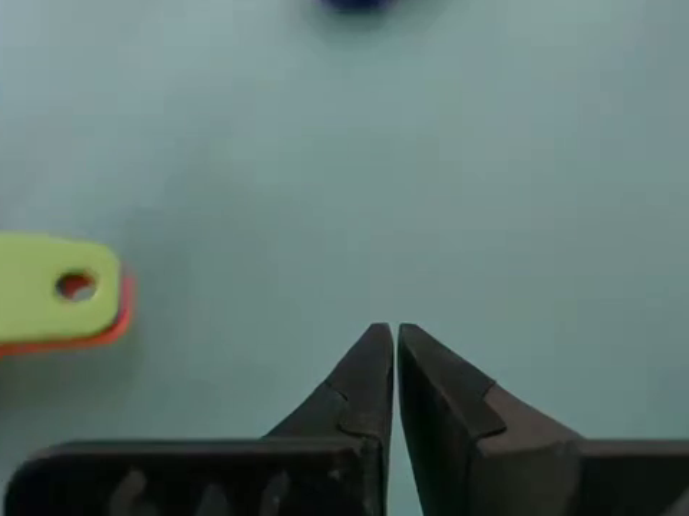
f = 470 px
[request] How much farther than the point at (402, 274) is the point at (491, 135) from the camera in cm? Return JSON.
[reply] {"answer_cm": 4}
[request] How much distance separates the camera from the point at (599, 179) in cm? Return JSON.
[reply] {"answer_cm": 23}
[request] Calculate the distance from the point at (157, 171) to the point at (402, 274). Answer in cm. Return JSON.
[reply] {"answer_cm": 12}
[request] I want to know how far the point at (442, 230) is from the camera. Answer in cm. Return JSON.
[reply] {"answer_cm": 21}
